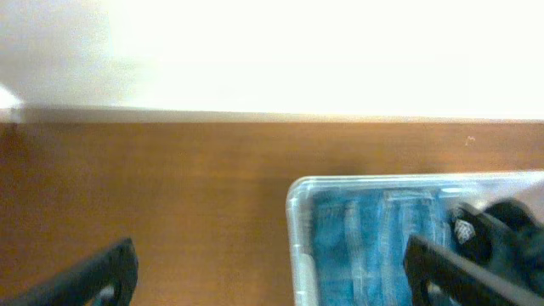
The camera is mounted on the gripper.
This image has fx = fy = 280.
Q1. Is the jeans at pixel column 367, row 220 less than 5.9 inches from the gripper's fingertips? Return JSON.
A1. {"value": false}

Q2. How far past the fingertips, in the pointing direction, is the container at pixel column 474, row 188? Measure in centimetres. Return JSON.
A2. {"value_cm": 26.0}

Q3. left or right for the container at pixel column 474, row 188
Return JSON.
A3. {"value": "right"}

